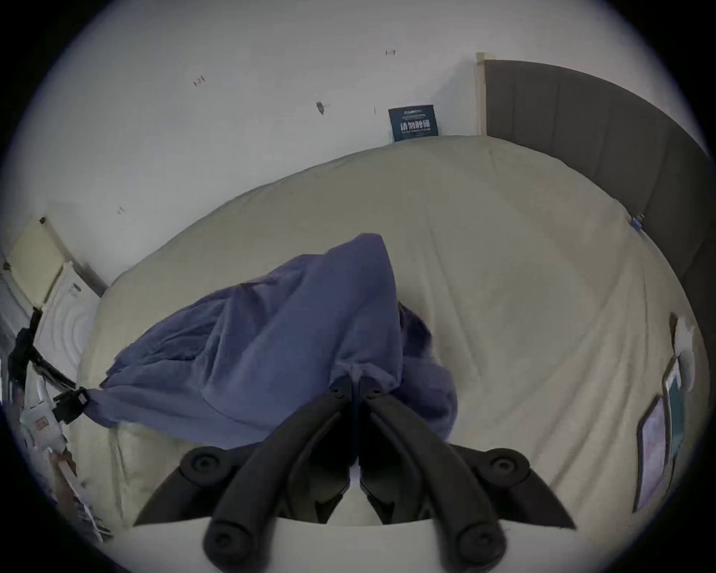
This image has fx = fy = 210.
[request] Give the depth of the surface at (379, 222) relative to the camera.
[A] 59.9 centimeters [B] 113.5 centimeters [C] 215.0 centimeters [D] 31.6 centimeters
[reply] D
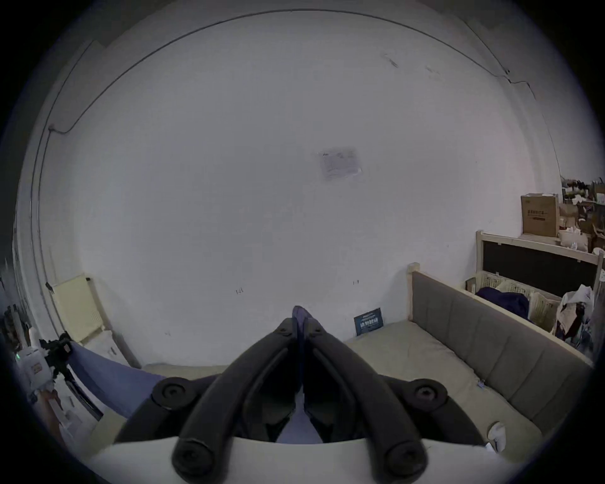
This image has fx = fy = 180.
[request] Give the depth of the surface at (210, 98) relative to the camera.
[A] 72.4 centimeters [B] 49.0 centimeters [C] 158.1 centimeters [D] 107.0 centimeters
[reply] A
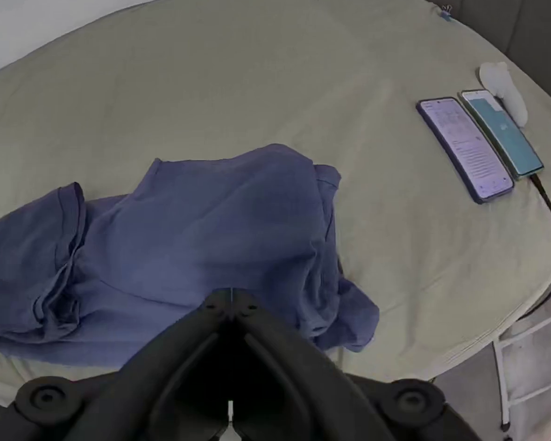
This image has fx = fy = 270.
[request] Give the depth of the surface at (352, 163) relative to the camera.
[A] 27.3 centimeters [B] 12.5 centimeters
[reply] A
